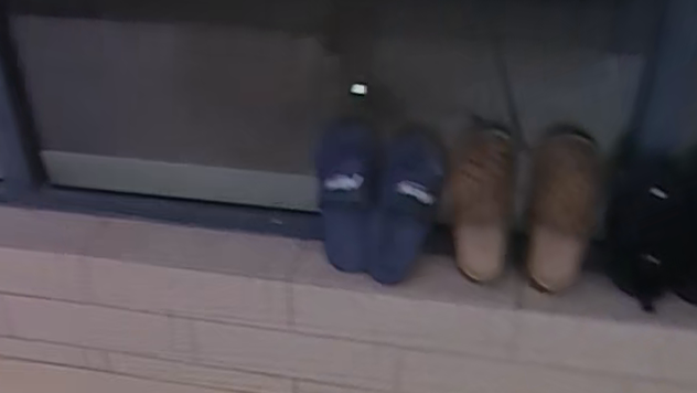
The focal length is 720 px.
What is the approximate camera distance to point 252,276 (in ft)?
4.45

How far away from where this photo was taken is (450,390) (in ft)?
4.55

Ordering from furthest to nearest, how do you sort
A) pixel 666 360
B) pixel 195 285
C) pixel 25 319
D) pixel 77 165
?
pixel 77 165 > pixel 25 319 > pixel 195 285 > pixel 666 360

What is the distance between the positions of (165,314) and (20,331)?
35.7cm

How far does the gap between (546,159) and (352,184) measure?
0.33 meters

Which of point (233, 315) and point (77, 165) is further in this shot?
point (77, 165)

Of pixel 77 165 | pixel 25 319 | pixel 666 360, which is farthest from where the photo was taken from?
pixel 77 165

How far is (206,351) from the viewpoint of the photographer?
4.829ft

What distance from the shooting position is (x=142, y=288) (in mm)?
1411

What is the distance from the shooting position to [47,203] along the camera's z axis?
1518 millimetres

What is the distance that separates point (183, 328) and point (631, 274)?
0.85 m

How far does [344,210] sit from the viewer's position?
4.207ft

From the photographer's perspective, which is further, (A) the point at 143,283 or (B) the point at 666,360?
(A) the point at 143,283

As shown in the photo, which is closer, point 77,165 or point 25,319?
point 25,319

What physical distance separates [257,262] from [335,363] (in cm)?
25.6

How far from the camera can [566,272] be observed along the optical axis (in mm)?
1246

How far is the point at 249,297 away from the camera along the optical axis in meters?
1.38

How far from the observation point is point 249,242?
1450 millimetres

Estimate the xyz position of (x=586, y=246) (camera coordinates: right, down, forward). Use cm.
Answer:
(40.4, 8.5, 122.9)

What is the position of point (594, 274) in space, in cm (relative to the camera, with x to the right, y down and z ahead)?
(42.0, 13.3, 123.1)

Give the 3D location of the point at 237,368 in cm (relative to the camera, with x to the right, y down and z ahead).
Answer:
(-22.7, 35.1, 147.6)

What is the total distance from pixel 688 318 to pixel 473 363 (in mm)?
380

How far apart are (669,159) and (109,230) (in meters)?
1.04
